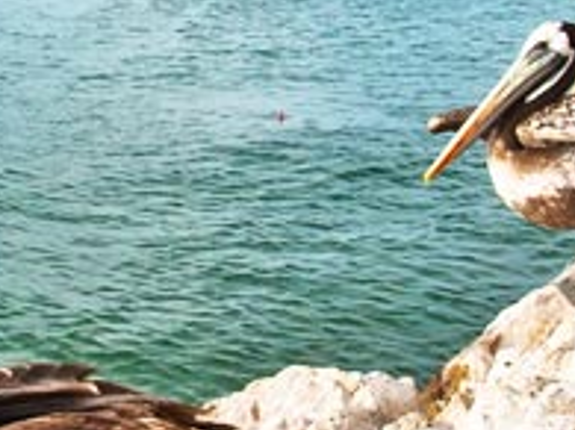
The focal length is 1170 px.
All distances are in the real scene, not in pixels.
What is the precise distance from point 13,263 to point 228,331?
2.84m

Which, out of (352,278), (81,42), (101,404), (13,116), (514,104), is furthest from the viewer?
(81,42)

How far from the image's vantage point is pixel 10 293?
1059cm

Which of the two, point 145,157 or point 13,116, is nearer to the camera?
point 145,157

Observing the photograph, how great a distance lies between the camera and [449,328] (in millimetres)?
10135

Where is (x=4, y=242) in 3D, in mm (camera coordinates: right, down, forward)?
(-2981, 281, 12141)

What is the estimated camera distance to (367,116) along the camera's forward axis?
64.7 feet

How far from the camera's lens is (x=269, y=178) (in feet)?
49.8

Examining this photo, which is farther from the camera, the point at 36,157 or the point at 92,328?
the point at 36,157

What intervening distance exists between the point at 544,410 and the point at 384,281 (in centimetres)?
689

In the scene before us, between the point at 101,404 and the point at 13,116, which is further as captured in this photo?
the point at 13,116

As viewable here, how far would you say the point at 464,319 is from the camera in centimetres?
1035

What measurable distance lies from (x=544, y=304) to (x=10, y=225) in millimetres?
6667

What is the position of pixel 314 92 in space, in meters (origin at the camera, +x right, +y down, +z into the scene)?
(0.42, -2.19, 21.88)

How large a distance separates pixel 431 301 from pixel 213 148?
6755mm

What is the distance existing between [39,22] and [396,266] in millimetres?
24606

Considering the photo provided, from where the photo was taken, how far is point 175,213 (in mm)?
13283

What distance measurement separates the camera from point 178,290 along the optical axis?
10.7 metres

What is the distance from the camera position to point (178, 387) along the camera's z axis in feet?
28.3

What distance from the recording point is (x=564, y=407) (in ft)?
14.2

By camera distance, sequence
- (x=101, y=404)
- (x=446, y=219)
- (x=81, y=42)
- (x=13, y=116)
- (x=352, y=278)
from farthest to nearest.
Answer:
(x=81, y=42), (x=13, y=116), (x=446, y=219), (x=352, y=278), (x=101, y=404)

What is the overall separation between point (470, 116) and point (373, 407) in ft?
16.1

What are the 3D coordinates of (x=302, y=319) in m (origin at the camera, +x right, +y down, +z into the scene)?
(0.11, 0.90, 10.16)
